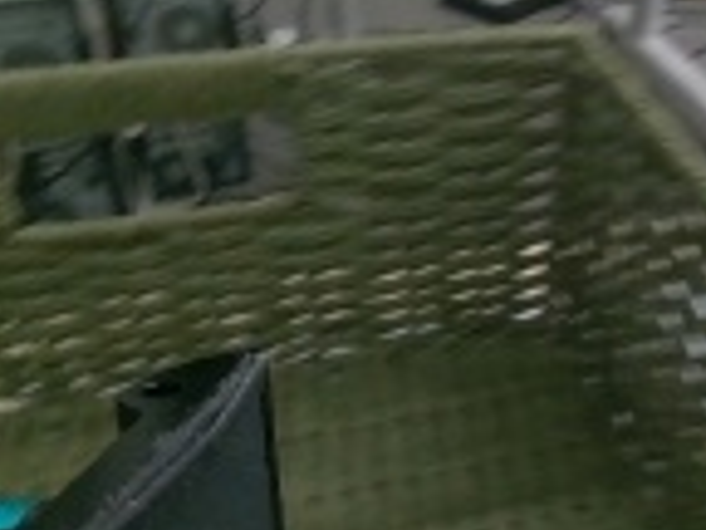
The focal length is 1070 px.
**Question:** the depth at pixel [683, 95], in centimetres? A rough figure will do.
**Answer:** 185

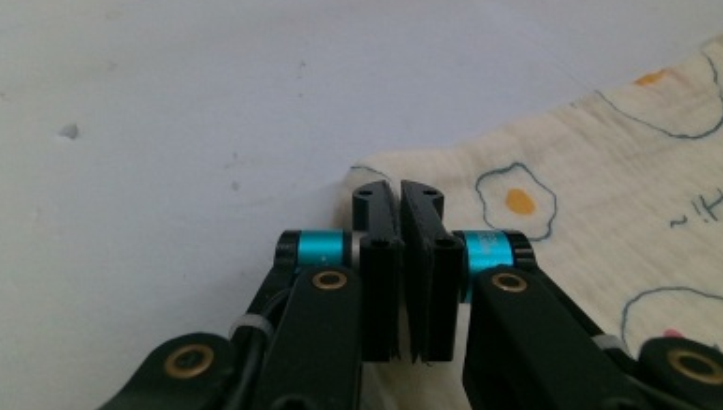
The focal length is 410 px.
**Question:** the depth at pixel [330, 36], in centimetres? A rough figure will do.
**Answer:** 18

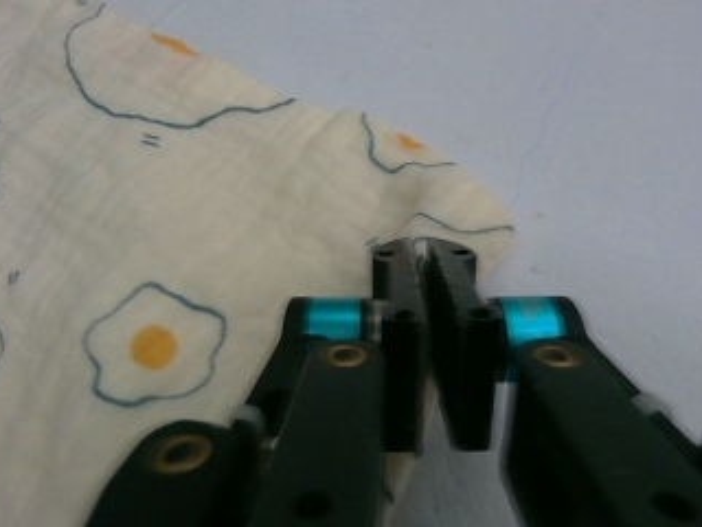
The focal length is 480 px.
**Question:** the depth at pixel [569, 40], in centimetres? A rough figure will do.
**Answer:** 15

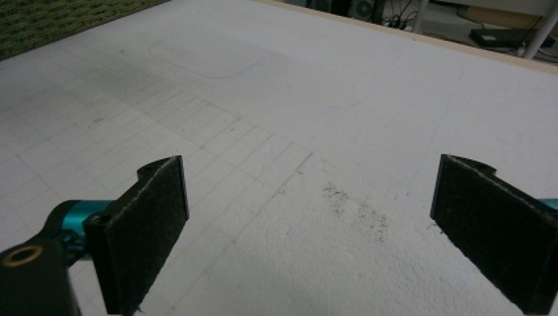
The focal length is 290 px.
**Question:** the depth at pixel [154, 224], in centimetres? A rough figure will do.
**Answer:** 8

